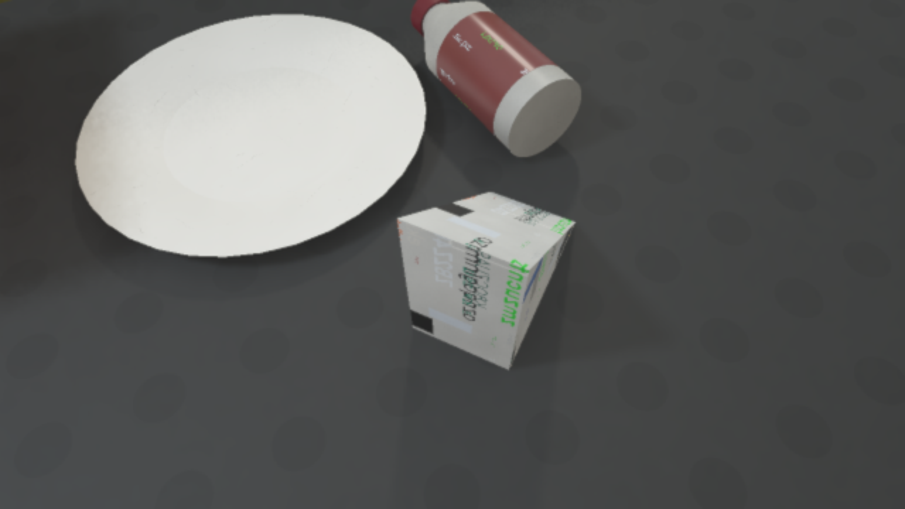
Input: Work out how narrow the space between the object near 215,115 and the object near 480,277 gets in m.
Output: About 0.049 m
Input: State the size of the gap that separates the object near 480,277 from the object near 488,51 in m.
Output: About 0.028 m
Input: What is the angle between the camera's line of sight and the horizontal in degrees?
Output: About 56 deg
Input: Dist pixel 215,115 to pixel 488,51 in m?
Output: About 0.192 m
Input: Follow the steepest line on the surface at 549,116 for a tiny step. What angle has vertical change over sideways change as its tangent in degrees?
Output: About 90 deg
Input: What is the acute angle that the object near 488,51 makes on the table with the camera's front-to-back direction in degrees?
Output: About 33 deg
